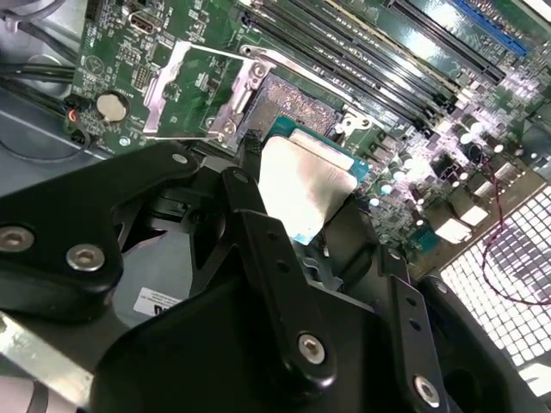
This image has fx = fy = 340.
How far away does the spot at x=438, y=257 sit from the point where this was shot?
~28.1 cm
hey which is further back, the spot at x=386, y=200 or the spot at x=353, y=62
the spot at x=386, y=200
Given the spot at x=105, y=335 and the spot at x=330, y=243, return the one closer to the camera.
the spot at x=105, y=335
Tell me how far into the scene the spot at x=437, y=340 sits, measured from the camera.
~10.0 cm
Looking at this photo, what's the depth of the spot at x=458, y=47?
~20.5 cm
